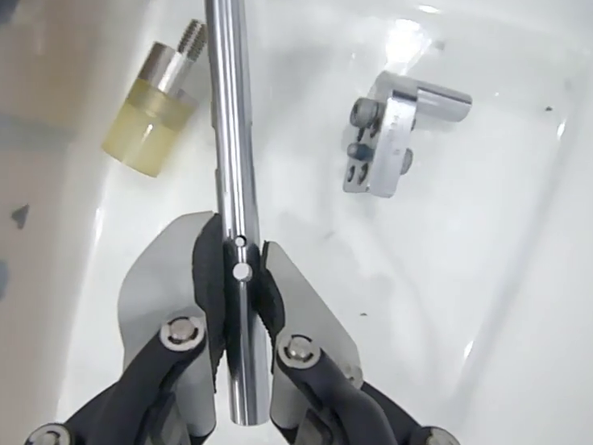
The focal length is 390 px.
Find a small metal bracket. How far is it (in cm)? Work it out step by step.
Position in the image: (384, 118)
Endpoints: (344, 179), (432, 85)
Span in the image = √((432 − 344)² + (179 − 85)²) = 129 px
Actual span ≈ 4.3 cm
Depth = focal length × actual span / span in the image = 390 × 4.3 / 129 = 13.0 cm
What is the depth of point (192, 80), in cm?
15.7
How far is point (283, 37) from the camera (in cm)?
15.1
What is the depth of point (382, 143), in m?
0.12
